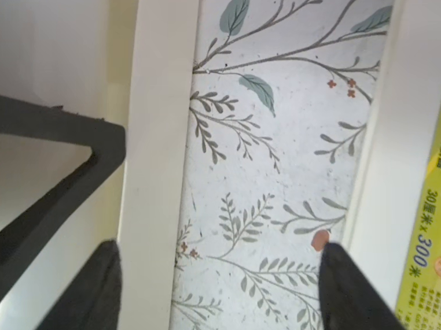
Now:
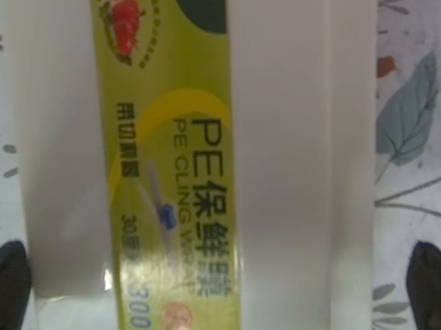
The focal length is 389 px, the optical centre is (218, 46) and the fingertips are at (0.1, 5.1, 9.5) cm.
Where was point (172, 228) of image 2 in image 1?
out of view
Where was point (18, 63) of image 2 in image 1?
[392, 87]
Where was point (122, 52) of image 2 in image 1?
out of view
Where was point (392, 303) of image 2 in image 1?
out of view
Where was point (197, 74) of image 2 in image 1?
out of view
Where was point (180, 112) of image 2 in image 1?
out of view
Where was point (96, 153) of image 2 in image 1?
[425, 148]
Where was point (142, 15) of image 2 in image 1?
out of view
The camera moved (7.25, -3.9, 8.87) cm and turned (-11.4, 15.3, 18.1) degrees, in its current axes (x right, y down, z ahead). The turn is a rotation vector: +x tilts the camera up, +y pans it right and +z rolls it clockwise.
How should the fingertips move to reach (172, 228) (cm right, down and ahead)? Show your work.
In image 1: out of view, so can't triangulate
Estimated depth ≈ 9.3 cm
Right of the camera ≈ -1.1 cm
Down from the camera ≈ 4.1 cm
From the fingertips = (right, down, depth) − fingertips = (-1.1, 4.1, 9.3) − (0.1, 5.1, 9.5) = (-1.2, -1.0, -0.2) cm
Is that point where the fingertips would close? yes
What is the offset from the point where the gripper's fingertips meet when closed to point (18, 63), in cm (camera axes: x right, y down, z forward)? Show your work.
In image 1: (392, 87)
Lens distortion: small
With the camera's turn undone = (392, 87) rotated by (11.4, -15.3, -18.1) degrees = (273, -27)
Parallax in x = 273 − 18 = 255 px
Pixels from centre = 273 − 218 = 55 px
Depth = (focal length × move right − pixels from centre × move ahead) ÷ parallax = (389 × 7.25 − 55 × 8.87) ÷ 255 = (2820.25 − 487.85) ÷ 255 = 2332.4 ÷ 255 = 9.1 cm
Right of the camera = (x − centre x) × depth ÷ focal length = (18 − 218) × 9.1 ÷ 389 = -4.7 cm
Down from the camera = (y − centre y) × depth ÷ focal length = (63 − 46) × 9.1 ÷ 389 = 0.4 cm
From the fingertips = (right, down, depth) − fingertips = (-4.7, 0.4, 9.1) − (0.1, 5.1, 9.5) = (-4.8, -4.7, -0.4) cm
Is that point where the fingertips would close? no
